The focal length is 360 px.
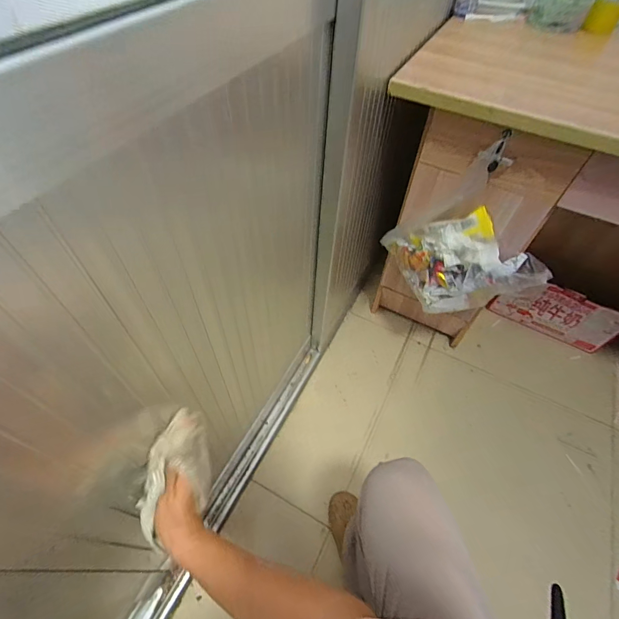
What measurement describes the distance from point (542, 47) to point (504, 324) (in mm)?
807

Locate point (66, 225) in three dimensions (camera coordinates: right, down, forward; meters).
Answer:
(-0.169, -0.058, 0.247)

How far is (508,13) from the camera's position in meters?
0.83

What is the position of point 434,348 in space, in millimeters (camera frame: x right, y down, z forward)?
(407, 127, 1155)

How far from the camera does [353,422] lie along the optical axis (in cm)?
99.5

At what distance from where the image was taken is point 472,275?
2.603 ft

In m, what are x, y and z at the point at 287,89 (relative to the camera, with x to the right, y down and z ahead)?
(-0.026, -0.267, 0.431)

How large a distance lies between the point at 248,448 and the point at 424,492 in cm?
56.3

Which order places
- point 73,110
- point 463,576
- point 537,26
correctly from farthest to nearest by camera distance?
point 537,26 > point 463,576 > point 73,110

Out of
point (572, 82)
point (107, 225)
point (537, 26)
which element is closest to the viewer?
point (107, 225)

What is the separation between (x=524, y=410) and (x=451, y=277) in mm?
511

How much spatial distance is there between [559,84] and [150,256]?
3.001 ft

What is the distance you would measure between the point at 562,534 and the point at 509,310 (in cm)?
64.8

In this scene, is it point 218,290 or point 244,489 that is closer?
point 218,290

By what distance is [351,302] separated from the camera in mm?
1229

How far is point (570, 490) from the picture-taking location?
2.976ft

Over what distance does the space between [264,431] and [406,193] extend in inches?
27.81

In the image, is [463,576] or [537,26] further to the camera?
[537,26]

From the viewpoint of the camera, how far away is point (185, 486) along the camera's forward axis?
46.2 cm

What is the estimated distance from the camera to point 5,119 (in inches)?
7.58

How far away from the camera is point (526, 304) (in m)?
1.16

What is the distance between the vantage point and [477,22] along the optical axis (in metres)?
0.87

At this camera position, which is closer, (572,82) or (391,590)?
(391,590)
